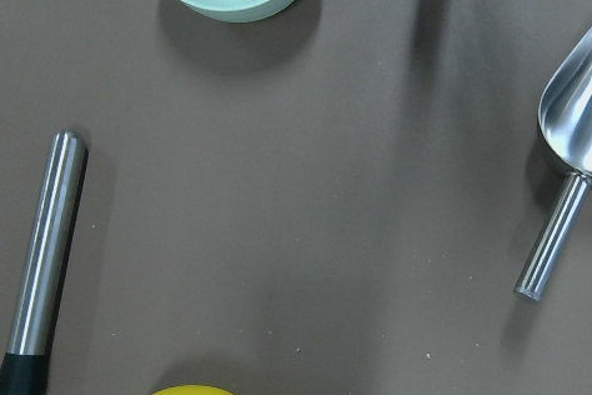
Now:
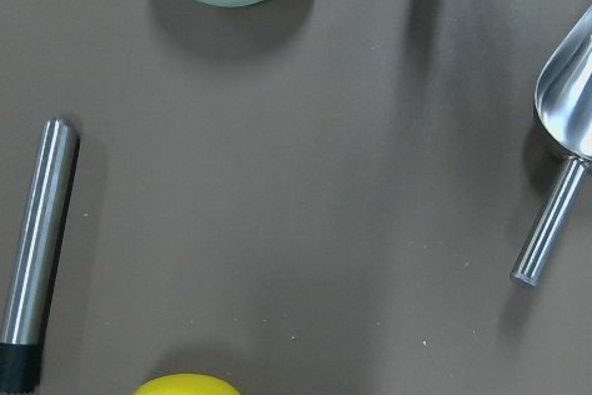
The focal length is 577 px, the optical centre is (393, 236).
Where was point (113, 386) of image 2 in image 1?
out of view
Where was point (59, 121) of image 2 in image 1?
[68, 133]
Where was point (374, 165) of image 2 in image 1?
[379, 179]
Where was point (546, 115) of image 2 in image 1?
[549, 132]
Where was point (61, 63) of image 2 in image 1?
[71, 76]
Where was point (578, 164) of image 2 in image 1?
[581, 180]
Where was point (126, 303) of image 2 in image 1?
[133, 314]
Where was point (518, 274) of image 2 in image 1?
[522, 289]
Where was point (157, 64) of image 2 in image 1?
[166, 78]
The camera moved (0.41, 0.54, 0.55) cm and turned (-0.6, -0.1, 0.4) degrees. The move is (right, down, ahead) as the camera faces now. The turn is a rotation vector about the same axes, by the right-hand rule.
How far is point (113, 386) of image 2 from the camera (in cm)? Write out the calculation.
In image 1: out of view, so can't triangulate
Depth: about 42.9 cm
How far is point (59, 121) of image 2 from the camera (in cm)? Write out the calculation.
In image 1: (68, 133)
Lens distortion: small
Corrected for the turn = (68, 133) rotated by (0.6, 0.1, -0.4) degrees = (68, 129)
Shift in x = 68 - 59 = 9 px, too small to triangulate
Depth: about 44.0 cm
